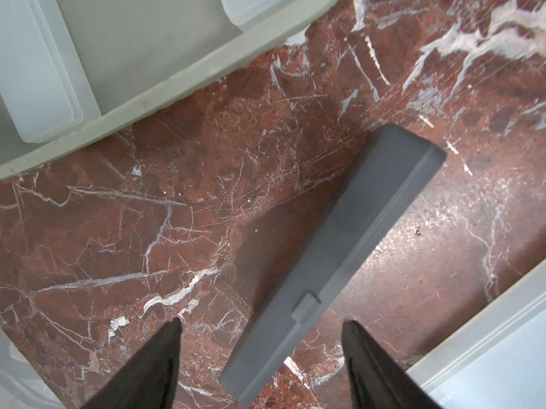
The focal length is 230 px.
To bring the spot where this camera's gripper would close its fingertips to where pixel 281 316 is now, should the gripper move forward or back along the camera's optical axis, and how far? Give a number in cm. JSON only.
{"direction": "forward", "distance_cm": 4.1}

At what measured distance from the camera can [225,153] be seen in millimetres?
187

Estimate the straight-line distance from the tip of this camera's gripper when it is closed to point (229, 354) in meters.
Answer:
0.18

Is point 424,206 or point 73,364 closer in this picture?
point 424,206

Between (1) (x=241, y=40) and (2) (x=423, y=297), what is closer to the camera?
(1) (x=241, y=40)

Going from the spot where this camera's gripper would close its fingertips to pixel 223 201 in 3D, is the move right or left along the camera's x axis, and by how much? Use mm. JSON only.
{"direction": "left", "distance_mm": 38}

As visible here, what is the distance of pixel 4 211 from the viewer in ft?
0.84

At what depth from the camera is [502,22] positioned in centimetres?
13.7

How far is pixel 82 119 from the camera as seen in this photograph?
178 mm

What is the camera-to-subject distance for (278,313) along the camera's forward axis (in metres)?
0.14

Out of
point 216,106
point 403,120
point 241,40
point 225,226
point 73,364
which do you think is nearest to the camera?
point 241,40

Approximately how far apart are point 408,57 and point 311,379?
26.6 cm

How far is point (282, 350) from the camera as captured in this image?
14.3cm

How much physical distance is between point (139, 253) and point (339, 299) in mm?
201

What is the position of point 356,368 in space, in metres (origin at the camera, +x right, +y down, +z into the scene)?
(0.029, 0.054, 0.083)

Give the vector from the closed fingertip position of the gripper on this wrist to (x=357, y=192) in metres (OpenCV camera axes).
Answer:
(0.045, -0.055, 0.015)

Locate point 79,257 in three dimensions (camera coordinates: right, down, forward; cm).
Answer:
(-22.4, 5.8, 25.1)

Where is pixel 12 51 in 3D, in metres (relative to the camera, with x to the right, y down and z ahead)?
(-0.206, -0.113, 0.167)

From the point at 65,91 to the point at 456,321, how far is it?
351 millimetres

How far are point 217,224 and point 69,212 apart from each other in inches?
6.87

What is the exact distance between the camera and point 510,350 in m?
0.16

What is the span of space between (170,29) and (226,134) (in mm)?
83

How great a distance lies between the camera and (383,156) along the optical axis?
0.10 metres

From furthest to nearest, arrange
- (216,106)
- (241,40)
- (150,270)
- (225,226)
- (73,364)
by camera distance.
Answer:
(73,364) → (150,270) → (225,226) → (216,106) → (241,40)

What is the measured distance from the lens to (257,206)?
0.635ft

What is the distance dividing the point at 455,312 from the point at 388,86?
6.60 inches

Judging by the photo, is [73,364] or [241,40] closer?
[241,40]
